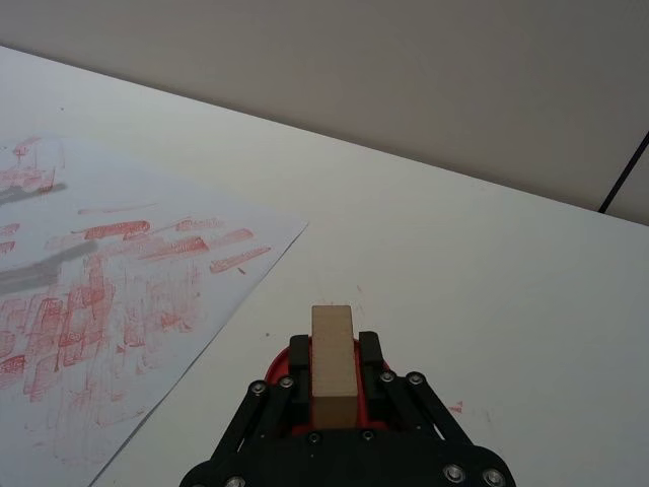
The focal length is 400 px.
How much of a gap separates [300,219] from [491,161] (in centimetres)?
19.3

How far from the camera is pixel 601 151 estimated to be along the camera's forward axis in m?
0.32

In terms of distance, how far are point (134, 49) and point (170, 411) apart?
414 mm

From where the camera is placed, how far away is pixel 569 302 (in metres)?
0.24

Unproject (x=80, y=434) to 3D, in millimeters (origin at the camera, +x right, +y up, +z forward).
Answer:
(-105, -82, 168)

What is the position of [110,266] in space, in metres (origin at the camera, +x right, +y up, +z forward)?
(-0.132, -0.014, 0.241)

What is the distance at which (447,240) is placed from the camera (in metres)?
0.28

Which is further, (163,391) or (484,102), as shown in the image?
(484,102)

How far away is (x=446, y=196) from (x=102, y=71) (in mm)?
426

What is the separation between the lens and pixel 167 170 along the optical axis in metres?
0.32

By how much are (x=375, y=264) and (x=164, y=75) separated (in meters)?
0.34

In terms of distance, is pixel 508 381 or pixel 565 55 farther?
pixel 565 55

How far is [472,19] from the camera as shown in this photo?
0.31 meters

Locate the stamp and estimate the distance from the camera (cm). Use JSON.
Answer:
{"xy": [333, 362], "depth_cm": 15.0}

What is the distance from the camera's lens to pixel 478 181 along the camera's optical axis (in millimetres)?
331

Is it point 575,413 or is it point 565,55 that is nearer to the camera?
point 575,413

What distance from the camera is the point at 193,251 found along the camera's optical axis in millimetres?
254

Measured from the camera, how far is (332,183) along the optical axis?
0.32m
